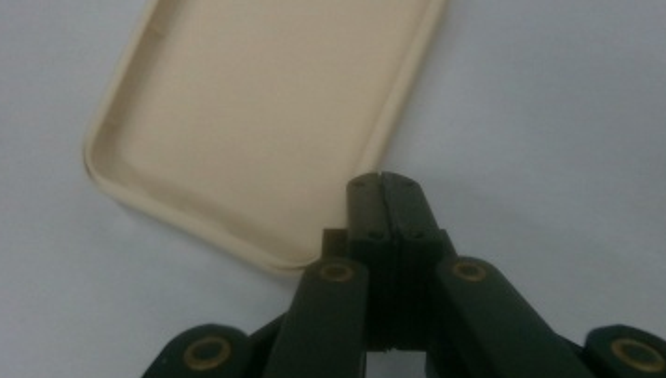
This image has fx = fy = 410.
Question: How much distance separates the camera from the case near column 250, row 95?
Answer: That's 12.1 cm.

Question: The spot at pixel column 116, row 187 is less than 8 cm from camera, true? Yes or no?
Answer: no

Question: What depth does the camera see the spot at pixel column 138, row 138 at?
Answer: Roughly 12.0 cm.

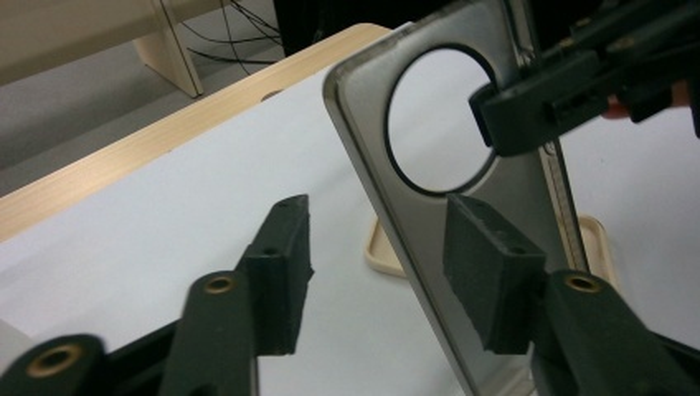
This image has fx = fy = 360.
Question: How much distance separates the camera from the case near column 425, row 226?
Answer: That's 13.4 cm.

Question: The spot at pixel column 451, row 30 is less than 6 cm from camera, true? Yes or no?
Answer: no

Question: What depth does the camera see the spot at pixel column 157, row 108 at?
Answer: Roughly 164.2 cm.

